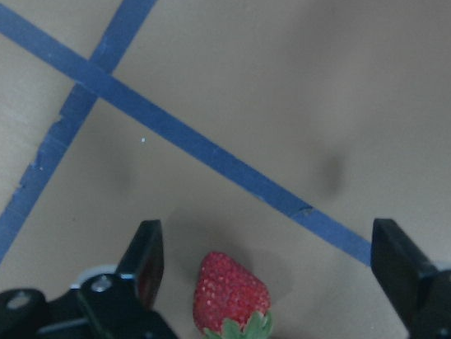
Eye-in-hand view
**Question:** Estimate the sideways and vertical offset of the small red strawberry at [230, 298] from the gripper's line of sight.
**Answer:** 1.4 centimeters to the left and 2.1 centimeters down to line up with the small red strawberry at [230, 298].

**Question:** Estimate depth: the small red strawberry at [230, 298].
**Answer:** 15.1 centimeters from the camera.

